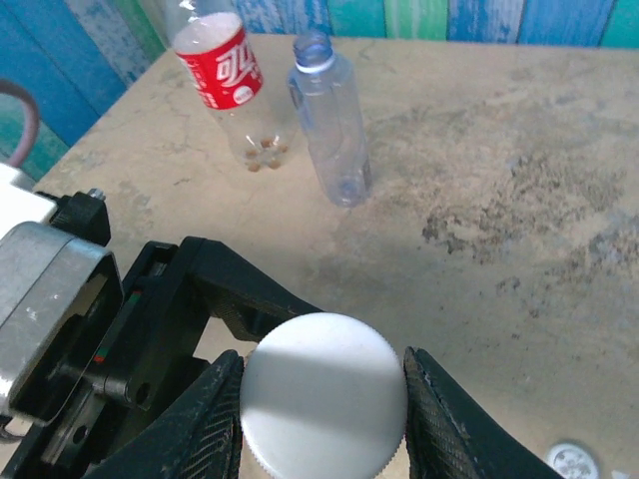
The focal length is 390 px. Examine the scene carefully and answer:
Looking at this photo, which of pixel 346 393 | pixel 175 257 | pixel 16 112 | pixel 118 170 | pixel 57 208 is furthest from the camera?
pixel 16 112

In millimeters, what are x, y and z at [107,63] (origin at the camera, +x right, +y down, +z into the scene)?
(-392, -322, 716)

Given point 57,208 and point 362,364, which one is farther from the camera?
point 57,208

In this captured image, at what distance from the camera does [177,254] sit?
165mm

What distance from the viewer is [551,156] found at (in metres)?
0.406

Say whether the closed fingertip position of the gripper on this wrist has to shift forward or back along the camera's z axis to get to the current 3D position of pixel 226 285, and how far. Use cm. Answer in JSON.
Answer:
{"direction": "forward", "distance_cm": 6.5}

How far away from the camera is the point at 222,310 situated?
184mm

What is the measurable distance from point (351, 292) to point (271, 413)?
0.294m

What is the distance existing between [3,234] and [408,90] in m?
0.498

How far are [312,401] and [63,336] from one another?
61mm

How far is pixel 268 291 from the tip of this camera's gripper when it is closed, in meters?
0.072

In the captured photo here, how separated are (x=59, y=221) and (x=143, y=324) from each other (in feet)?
0.177

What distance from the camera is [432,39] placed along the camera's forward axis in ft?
1.917

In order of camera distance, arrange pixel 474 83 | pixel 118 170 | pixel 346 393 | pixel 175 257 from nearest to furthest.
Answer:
pixel 346 393 < pixel 175 257 < pixel 474 83 < pixel 118 170

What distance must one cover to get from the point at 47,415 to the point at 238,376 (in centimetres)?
5.5

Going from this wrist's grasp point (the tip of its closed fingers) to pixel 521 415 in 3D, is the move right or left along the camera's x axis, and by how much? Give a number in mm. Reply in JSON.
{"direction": "right", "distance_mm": 149}

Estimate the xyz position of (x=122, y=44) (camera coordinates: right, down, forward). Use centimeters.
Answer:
(-37.4, -36.5, 73.4)

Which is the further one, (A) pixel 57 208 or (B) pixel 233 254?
(B) pixel 233 254

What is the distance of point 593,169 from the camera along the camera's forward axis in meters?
0.386

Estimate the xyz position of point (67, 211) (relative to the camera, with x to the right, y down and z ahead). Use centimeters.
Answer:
(-7.2, -0.7, 11.0)

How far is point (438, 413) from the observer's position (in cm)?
7.2

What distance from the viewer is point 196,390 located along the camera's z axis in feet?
0.237

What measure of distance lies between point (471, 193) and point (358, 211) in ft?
0.389

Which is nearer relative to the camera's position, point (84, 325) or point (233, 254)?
point (84, 325)

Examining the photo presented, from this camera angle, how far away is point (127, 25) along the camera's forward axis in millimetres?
733

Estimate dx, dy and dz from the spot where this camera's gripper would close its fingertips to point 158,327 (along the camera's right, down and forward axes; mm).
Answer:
(-62, 2, 51)

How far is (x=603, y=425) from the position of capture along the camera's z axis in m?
0.273
